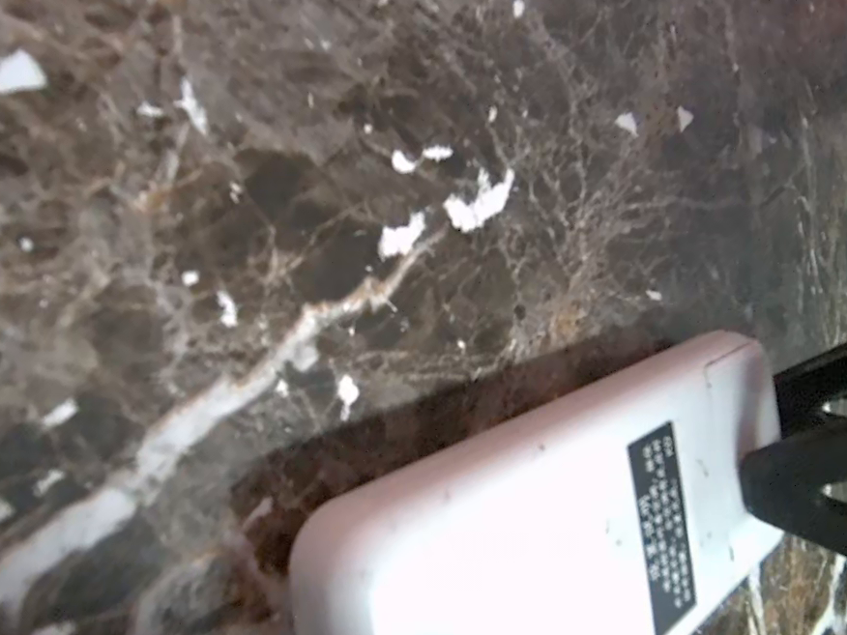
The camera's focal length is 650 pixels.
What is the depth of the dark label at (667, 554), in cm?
12.3
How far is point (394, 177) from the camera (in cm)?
11.6
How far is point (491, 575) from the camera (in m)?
0.097
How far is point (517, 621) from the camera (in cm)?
10.0
